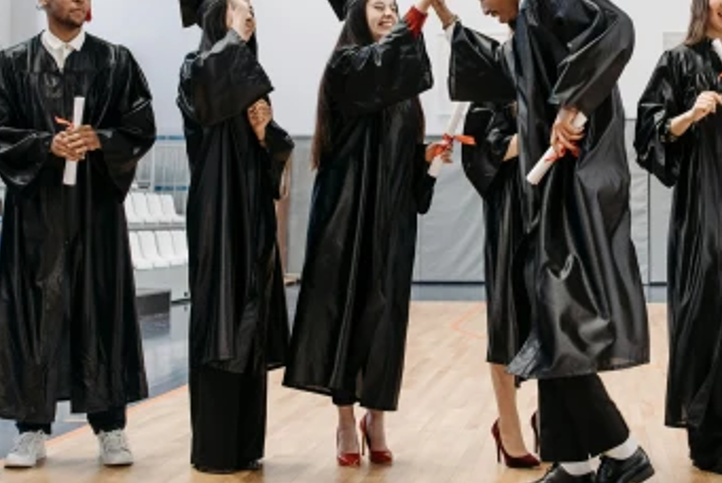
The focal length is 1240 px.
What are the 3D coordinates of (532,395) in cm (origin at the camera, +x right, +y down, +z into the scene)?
(80, 71, 574)

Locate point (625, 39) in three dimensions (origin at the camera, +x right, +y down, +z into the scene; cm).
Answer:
(69, -53, 323)

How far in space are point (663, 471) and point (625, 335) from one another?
103 cm

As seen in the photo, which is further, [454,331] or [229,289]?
[454,331]

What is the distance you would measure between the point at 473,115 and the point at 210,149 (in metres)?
0.88

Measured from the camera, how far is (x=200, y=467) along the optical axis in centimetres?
399

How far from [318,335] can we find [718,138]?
142 cm

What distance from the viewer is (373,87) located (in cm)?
391

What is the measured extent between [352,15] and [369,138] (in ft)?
1.45

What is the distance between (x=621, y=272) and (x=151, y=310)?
7516mm

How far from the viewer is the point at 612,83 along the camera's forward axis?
321 centimetres

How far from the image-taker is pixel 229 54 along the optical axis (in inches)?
154

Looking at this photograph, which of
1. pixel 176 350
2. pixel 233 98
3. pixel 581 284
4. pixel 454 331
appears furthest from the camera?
pixel 454 331

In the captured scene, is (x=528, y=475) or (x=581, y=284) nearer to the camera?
(x=581, y=284)

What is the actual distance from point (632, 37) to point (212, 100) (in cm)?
135

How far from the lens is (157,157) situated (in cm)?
1570

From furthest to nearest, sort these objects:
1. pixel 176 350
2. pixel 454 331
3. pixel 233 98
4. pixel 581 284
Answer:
pixel 454 331, pixel 176 350, pixel 233 98, pixel 581 284

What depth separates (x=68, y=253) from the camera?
4053 mm

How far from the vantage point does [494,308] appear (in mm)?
3816

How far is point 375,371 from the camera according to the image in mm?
3944

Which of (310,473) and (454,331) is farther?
(454,331)

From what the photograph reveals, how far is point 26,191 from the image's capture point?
4043 millimetres

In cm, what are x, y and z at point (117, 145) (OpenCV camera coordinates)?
(-79, -31, 408)
